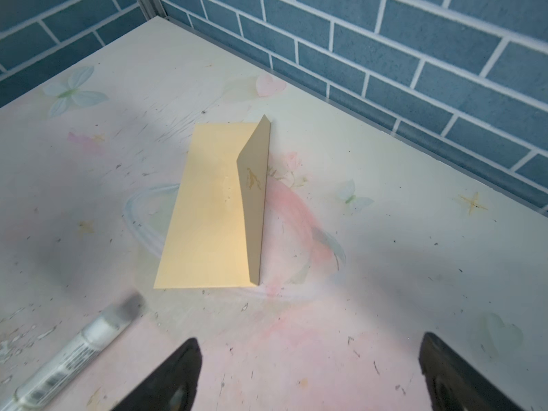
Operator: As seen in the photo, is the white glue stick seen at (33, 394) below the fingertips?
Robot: Yes.
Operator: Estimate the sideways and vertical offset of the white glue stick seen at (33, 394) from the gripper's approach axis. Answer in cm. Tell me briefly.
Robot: The gripper should go 22.3 cm left and 11.9 cm down.
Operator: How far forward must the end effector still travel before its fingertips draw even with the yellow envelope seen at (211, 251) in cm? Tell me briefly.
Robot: Roughly 15.6 cm ahead of the tips.
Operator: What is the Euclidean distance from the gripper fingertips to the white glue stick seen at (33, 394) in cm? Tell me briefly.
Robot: About 25.8 cm straight-line.
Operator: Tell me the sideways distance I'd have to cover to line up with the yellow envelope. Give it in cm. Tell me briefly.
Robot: Estimate: 10.6 cm left.
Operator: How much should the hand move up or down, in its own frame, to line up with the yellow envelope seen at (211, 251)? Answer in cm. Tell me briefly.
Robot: Shift 6.5 cm down.
